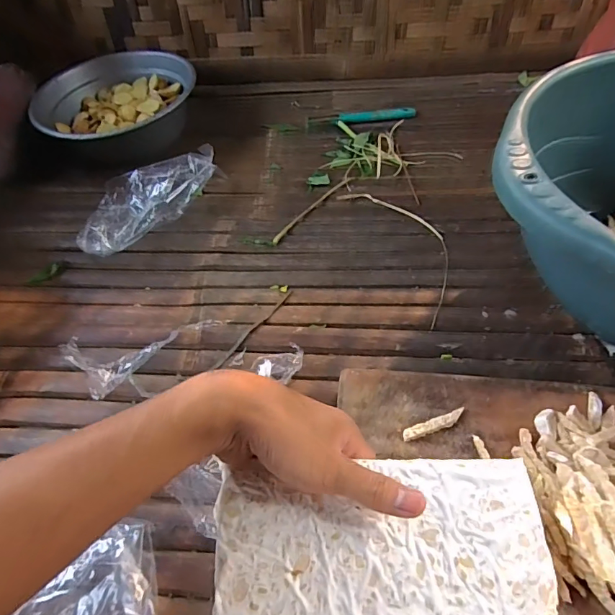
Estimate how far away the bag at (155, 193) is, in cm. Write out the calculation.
Endpoints: (76, 238), (213, 158)
True span ≈ 20.7 cm
Apparent span = √((213 − 76)² + (238 − 158)²) = 159 px
Focal length ≈ 440 px
Depth = focal length × true span / apparent span = 440 × 20.7 / 159 = 57.3 cm
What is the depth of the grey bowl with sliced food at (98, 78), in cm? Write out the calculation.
Endpoints: (28, 107), (187, 107)
True span ≈ 24.9 cm
Apparent span = 187 − 28 = 159 px
Depth = focal length × true span / apparent span = 440 × 24.9 / 159 = 68.9 cm
